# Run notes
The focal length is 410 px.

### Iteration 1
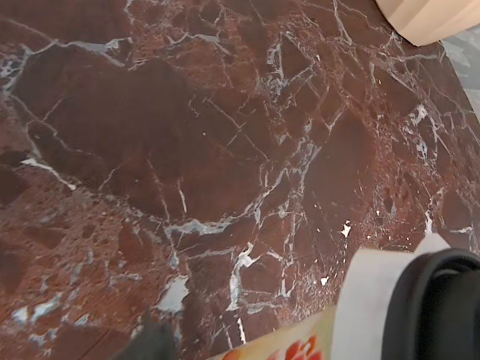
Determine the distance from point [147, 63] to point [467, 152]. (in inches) 18.2 inches.
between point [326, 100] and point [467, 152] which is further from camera Point [467, 152].
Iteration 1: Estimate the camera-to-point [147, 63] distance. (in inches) 11.8 inches.

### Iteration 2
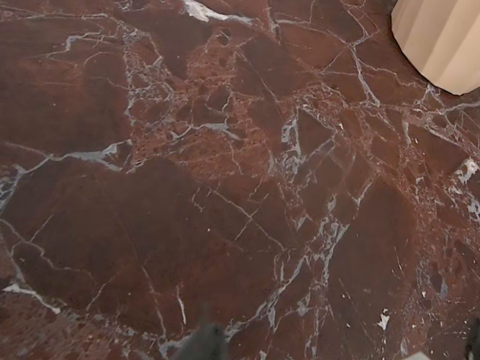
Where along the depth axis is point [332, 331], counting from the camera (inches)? 11.7 inches.
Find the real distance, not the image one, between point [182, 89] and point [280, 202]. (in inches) 4.4 inches.
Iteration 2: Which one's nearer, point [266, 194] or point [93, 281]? Point [93, 281].
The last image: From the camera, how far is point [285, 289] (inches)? 11.8 inches.
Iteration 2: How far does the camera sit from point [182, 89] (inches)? 13.4 inches.
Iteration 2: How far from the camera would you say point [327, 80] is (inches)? 16.3 inches.
